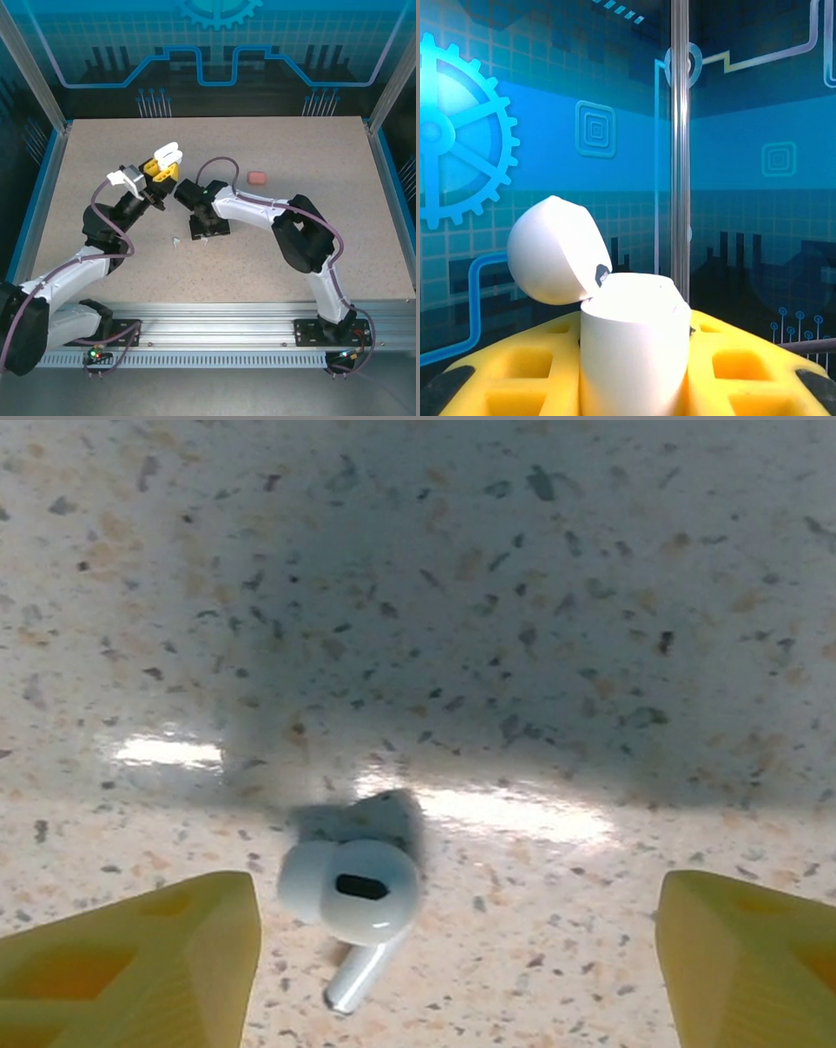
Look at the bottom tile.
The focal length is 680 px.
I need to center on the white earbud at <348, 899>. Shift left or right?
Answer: Left.
